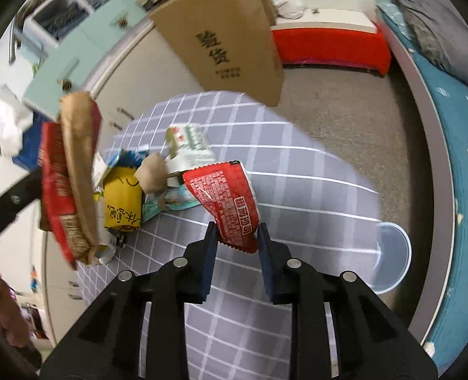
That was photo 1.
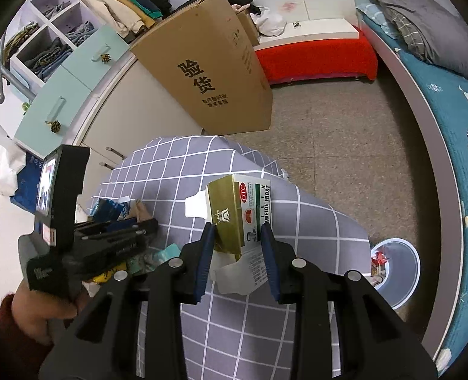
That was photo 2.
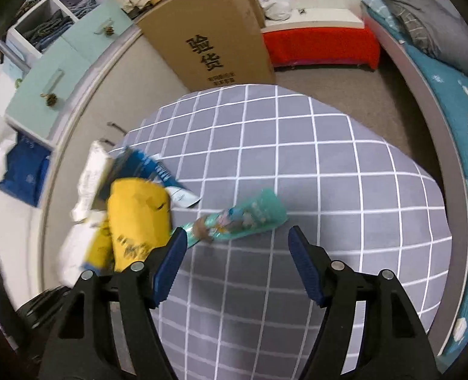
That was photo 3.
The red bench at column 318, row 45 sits 79.4cm from the camera.
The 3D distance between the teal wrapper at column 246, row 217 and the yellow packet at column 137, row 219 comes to 10.8cm.
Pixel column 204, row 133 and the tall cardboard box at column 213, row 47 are 73.5cm apart.
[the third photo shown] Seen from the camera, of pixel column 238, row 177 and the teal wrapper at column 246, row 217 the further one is pixel column 238, row 177.
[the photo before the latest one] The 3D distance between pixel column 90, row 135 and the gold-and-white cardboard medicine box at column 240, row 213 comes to 75.8cm.
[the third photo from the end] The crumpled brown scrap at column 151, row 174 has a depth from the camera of 23.0cm.
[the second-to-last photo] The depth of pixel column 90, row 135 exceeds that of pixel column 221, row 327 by 40.4cm.
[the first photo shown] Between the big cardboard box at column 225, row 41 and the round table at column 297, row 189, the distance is 86.4cm.
